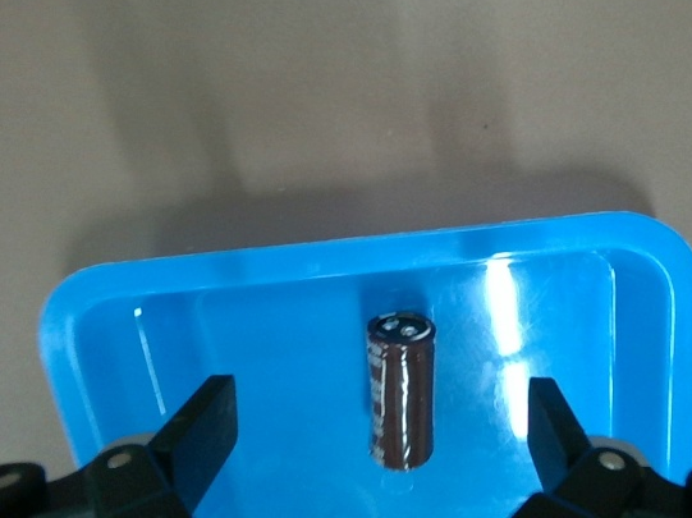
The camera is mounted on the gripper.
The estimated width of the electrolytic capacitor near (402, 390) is 2.5 cm.
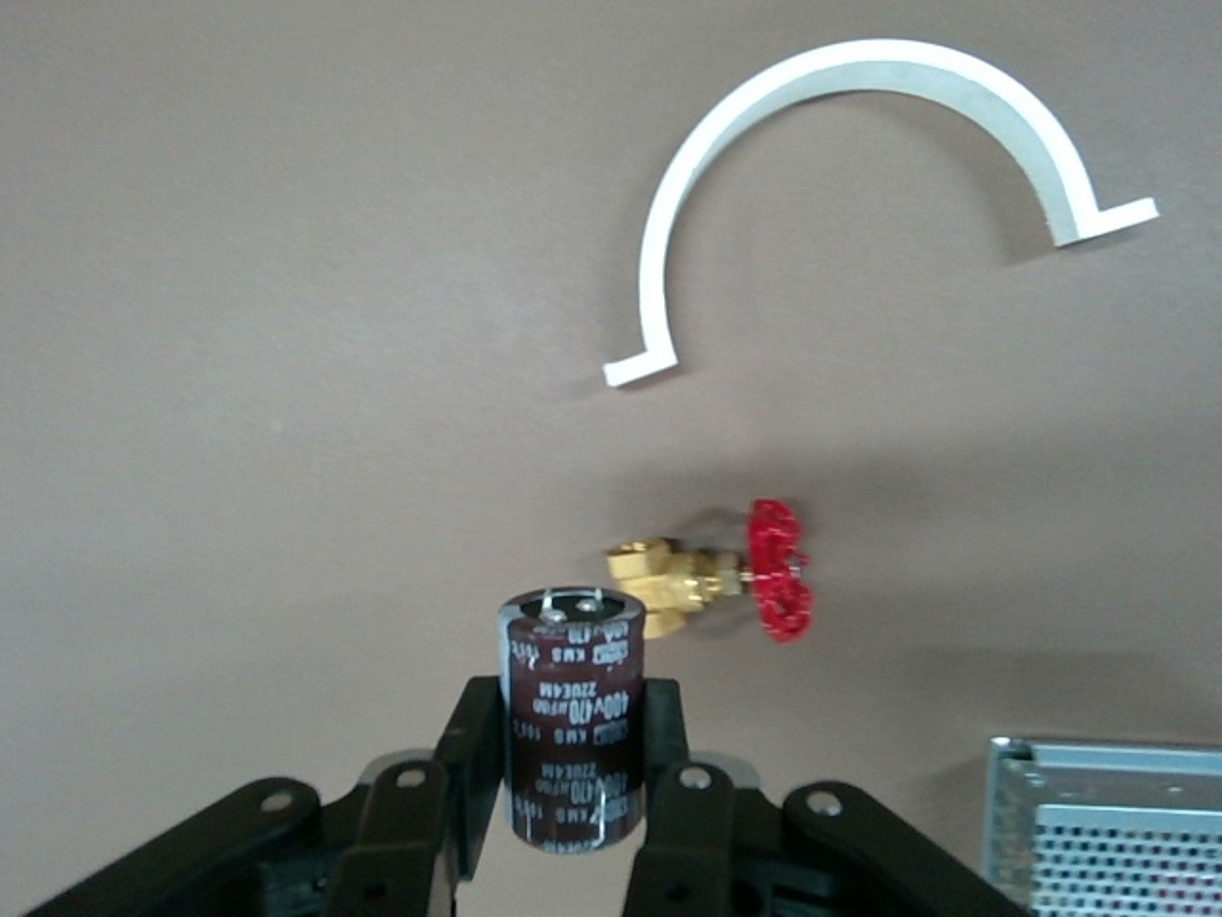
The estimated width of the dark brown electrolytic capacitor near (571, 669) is 2.7 cm.
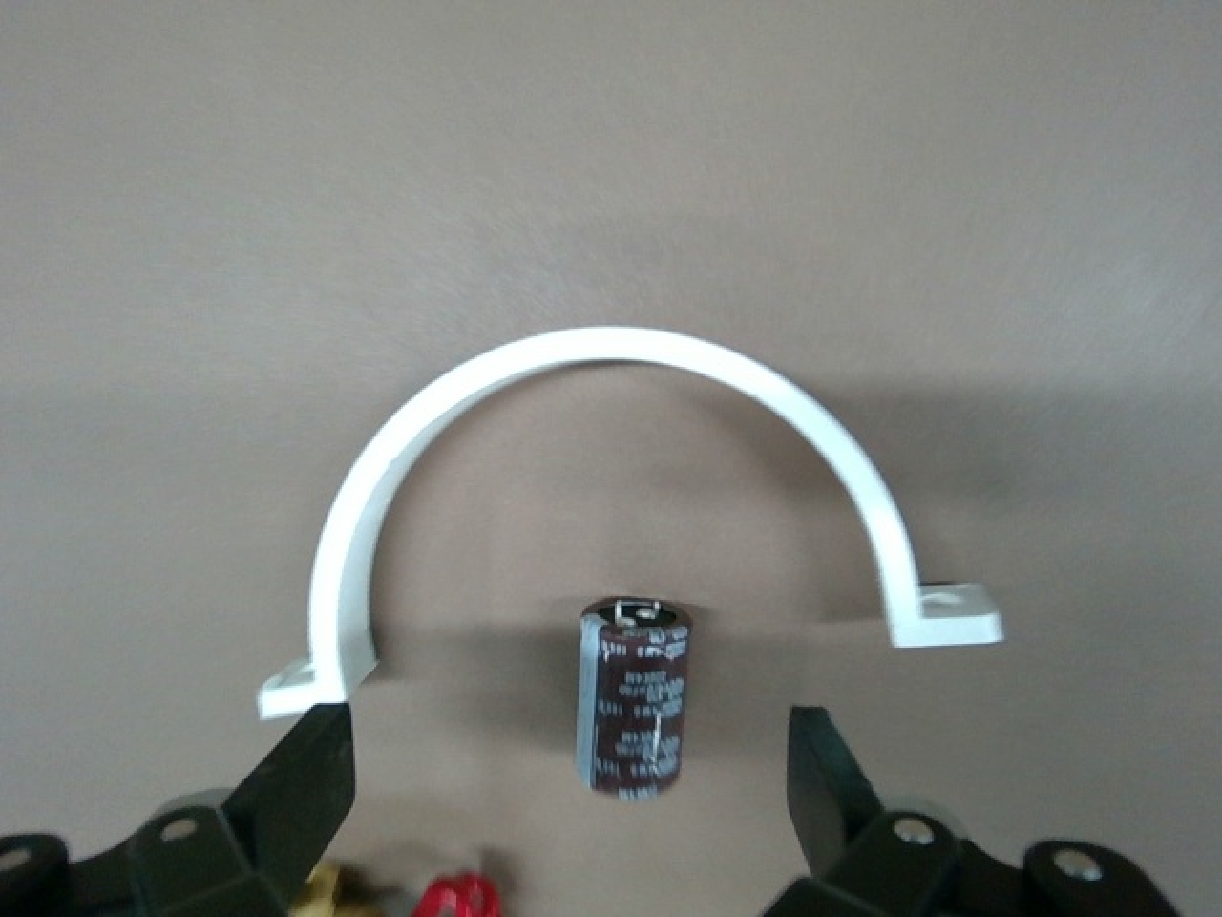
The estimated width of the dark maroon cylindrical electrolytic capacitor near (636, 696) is 2.9 cm.
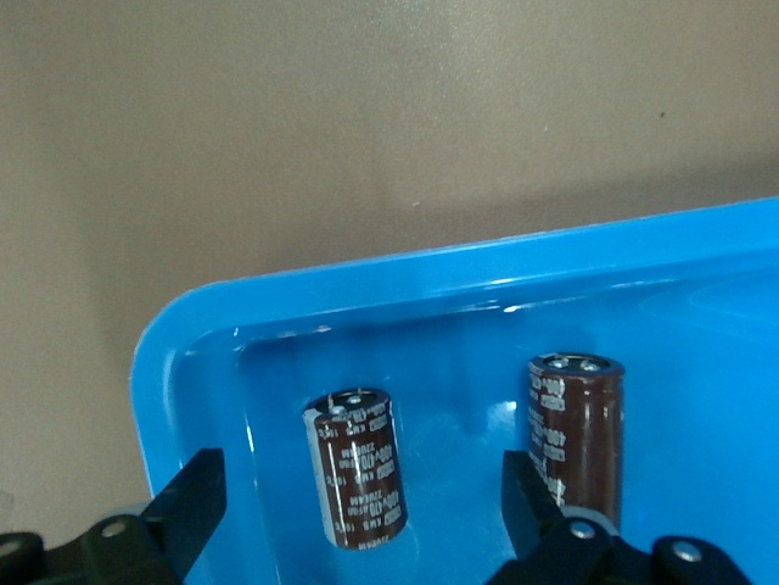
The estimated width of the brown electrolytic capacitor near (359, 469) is 2.8 cm.
